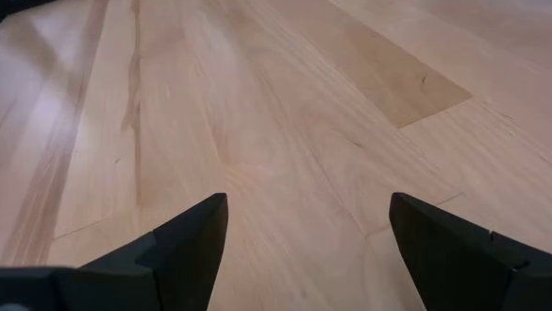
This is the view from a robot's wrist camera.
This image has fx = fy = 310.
1. Under 10 inches from the camera, the spot at (342,144)?
(A) Yes
(B) No
(A) Yes
2. What is the distance between the camera and the spot at (118,9)?
(A) 5.3 inches
(B) 9.3 inches
(C) 28.6 inches
(D) 16.3 inches
(D) 16.3 inches
3. closer one? the spot at (252,241) / the spot at (145,90)
(A) the spot at (145,90)
(B) the spot at (252,241)
(B) the spot at (252,241)
4. How much greater is the camera distance to the spot at (217,58) than to the spot at (336,196)?
(A) 10.1 inches
(B) 22.1 inches
(C) 48.3 inches
(D) 4.6 inches
(D) 4.6 inches
5. What is the Euclidean distance between the spot at (217,58) and the spot at (118,9)?
(A) 10.1 inches
(B) 18.1 inches
(A) 10.1 inches
6. The spot at (252,241) is how far from the spot at (177,240)?
(A) 4.6 inches
(B) 1.5 inches
(C) 2.6 inches
(C) 2.6 inches
7. Find the distance between the spot at (145,90) and the spot at (336,196).
(A) 46.2 inches
(B) 13.3 inches
(C) 7.2 inches
(D) 24.8 inches
(C) 7.2 inches
